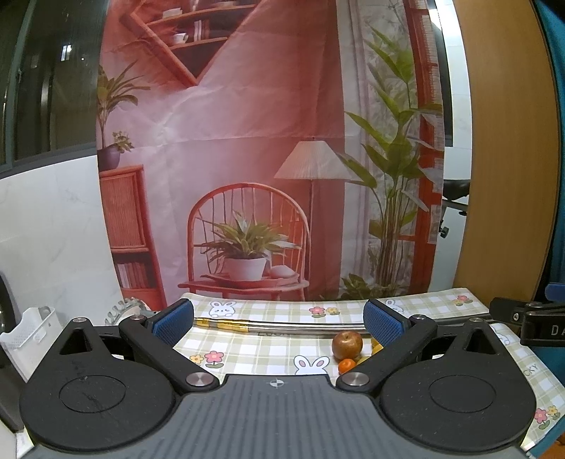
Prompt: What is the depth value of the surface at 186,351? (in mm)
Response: Roughly 525 millimetres from the viewpoint.

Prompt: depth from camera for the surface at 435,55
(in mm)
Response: 659 millimetres, roughly.

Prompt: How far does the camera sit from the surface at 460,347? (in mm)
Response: 64 millimetres or so.

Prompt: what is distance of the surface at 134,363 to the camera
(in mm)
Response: 60 millimetres from the camera.

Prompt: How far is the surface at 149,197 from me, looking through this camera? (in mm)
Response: It's roughly 801 millimetres from the lens.

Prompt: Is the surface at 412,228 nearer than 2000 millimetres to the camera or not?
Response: Yes.

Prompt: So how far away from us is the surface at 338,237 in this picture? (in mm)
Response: Maybe 870 millimetres.

